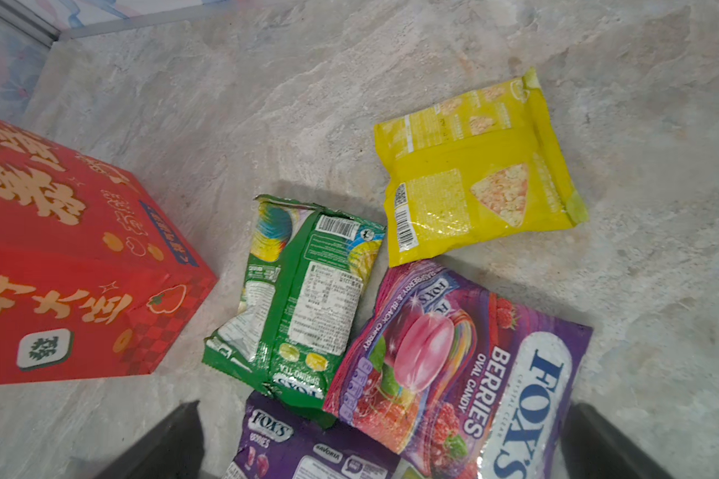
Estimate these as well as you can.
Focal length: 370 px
If the purple packet located at <455, 374> were nudged slightly leftward in the image, would it get farther sideways from the green packet located at <278, 346>? Answer: no
If the green packet located at <278, 346> were nudged slightly leftward in the image, would it get farther sideways from the purple packet located at <455, 374>? Answer: yes
With image rows numbered from the top starting at zero, is the row number of the yellow packet located at <470, 155> smaller than that of the green packet located at <278, 346>? Answer: yes
Suppose a camera move to centre the yellow packet located at <470, 155> is too small. Which side of centre will the yellow packet located at <470, 155> still be on, right or left? Answer: right
